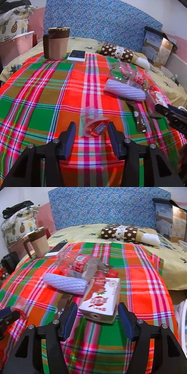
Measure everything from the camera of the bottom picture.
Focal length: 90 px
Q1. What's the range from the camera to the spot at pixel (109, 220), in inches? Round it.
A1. About 42 inches

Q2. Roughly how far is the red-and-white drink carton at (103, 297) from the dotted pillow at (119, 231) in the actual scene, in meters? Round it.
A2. About 0.63 meters

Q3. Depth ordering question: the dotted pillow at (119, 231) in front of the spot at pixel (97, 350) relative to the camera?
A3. Nope

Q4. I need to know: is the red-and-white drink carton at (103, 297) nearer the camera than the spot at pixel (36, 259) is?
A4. Yep

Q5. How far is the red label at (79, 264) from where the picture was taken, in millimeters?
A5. About 175 millimeters

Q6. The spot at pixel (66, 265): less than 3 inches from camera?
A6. Nope

